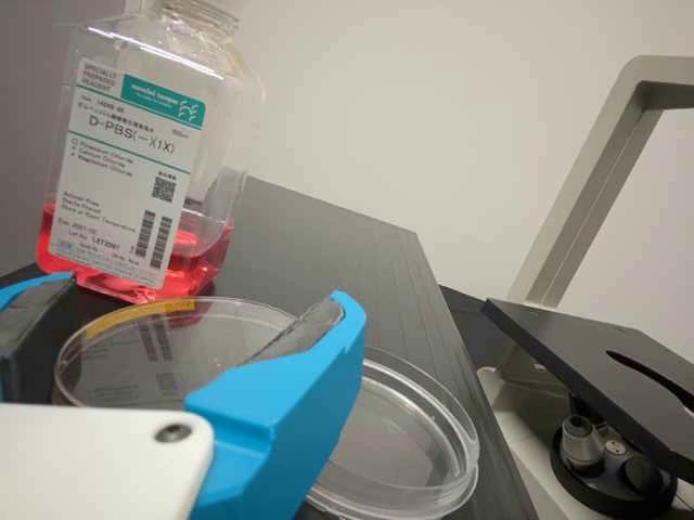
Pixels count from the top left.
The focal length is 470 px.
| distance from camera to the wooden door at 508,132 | not in this picture |
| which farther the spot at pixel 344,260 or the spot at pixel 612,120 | the spot at pixel 344,260 |
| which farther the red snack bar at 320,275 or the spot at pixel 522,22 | not found |
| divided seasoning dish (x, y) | divided seasoning dish not visible |
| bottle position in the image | 142,163 |
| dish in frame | YES |
